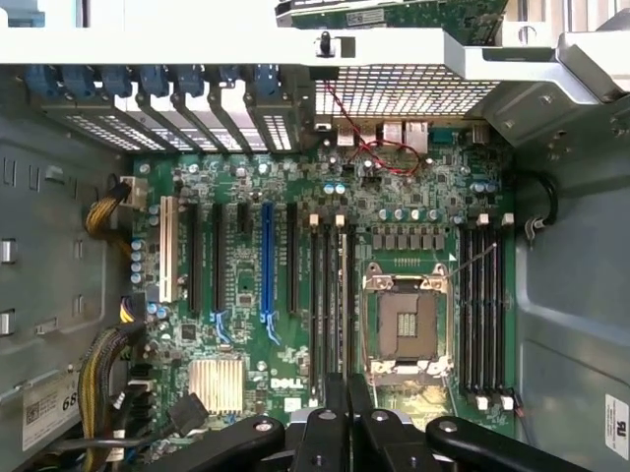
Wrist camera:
[request] Which is closer to where the photo was taken from, the spot at pixel [364, 431] or the spot at pixel [261, 324]?
[reply] spot at pixel [364, 431]
[request] Tell me the distance from the camera to the spot at pixel [255, 273]. Report lengths in millimetres. Just the number.
[reply] 326
[request] What's farther from the viewpoint: the spot at pixel [501, 74] or the spot at pixel [178, 19]?
[reply] spot at pixel [178, 19]
[request] Find which of the spot at pixel [48, 229] and the spot at pixel [363, 319] lies farther from the camera.
[reply] spot at pixel [363, 319]
[request] How far apart, point to point, are the spot at pixel [255, 273] and the spot at pixel [363, 319] (millimetres)? Just the number.
[reply] 98
